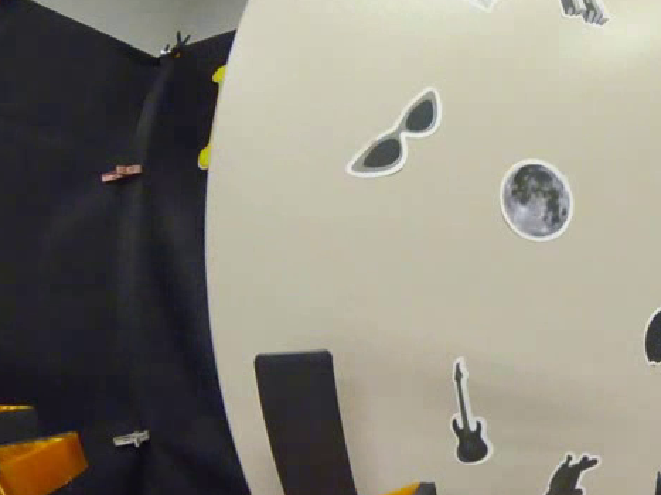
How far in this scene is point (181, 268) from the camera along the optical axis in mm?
758

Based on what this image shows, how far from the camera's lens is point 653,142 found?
23.3 cm

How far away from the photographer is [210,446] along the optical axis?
0.709 meters

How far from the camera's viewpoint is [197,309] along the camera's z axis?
747 mm

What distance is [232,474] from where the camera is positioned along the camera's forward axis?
2.284ft

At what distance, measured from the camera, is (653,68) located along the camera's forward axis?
0.239 m

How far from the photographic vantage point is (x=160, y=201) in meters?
0.779

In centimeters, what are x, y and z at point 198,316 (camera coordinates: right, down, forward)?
(-23.2, 11.9, 74.4)

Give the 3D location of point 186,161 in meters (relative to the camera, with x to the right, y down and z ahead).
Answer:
(-0.277, -0.171, 0.790)

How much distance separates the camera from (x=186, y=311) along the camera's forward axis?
0.748m
